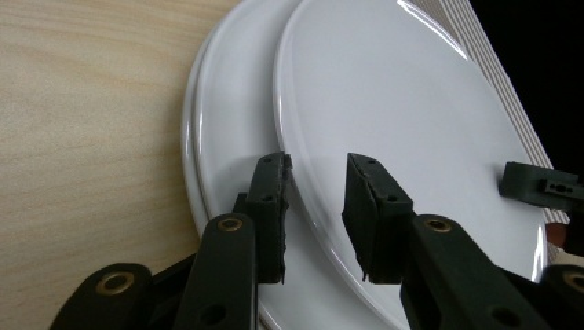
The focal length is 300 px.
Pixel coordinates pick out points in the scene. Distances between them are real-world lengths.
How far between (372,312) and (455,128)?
164 mm

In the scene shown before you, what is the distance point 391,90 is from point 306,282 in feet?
0.469

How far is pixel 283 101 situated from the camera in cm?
12.3

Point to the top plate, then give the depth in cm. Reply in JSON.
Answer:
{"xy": [400, 103], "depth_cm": 19.4}

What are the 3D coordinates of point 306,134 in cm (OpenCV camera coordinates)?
(0.6, -1.4, 13.1)

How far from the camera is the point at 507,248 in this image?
0.195m

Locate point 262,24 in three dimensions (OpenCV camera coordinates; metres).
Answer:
(-0.014, -0.065, 0.137)

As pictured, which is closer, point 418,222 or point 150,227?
point 418,222

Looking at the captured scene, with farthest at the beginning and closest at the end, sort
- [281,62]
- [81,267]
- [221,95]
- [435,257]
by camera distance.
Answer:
[281,62] → [221,95] → [81,267] → [435,257]

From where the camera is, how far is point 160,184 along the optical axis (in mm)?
104

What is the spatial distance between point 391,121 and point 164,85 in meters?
0.130

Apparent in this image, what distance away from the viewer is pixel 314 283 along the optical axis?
9.6cm

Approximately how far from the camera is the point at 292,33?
0.487 feet

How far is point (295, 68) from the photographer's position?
0.146 metres

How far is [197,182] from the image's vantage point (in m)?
0.095

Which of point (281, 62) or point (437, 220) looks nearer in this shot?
point (437, 220)

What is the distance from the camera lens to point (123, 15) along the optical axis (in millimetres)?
117

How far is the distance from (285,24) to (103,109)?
0.093m
